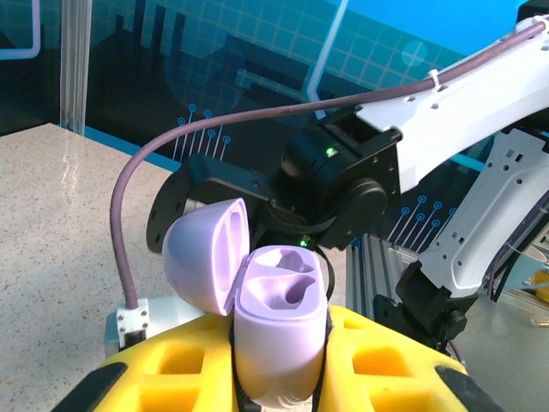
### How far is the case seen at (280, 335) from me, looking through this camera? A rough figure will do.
6 centimeters

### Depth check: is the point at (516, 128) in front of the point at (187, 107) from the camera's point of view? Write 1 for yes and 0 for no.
1

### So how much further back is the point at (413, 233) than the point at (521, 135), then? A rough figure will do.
43 centimeters

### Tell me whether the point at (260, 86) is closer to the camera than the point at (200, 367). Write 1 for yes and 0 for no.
0

